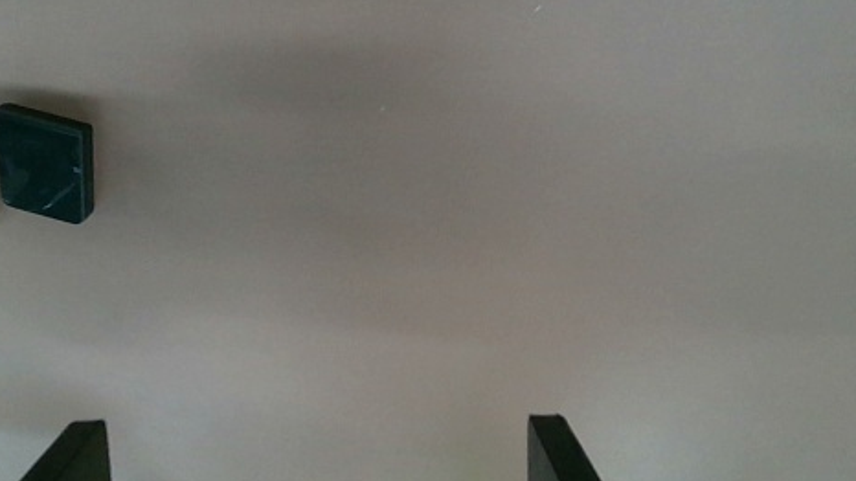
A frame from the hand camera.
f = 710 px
* **the phone seen at (46, 164) vertical misalignment, end effector frame:** up 2.4 cm
* **fingertip-to-phone seen at (46, 164) lateral offset:** left 22.0 cm
* **the phone seen at (46, 164) forward offset from the fingertips along the gripper's axis:** 36.2 cm
